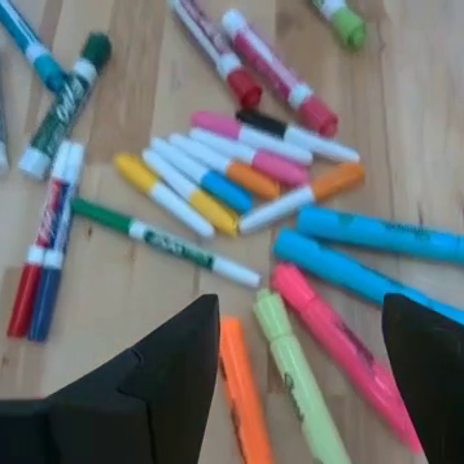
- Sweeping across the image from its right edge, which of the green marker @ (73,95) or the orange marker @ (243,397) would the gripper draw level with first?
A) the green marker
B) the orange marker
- B)
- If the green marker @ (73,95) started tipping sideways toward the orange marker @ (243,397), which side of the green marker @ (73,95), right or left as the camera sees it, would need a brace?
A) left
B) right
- B)
